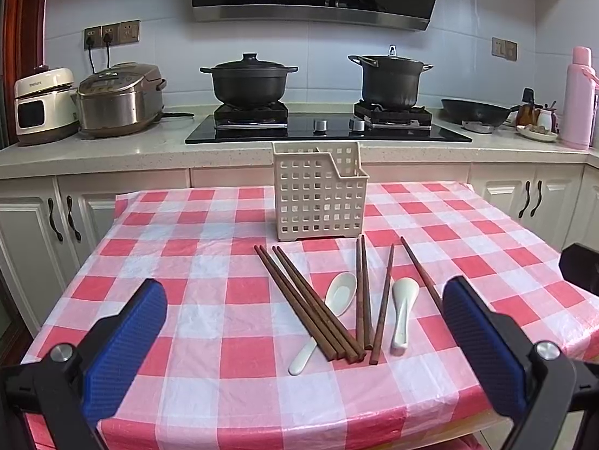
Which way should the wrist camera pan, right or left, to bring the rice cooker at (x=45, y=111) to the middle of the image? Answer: left
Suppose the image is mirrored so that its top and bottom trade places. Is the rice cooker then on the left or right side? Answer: left
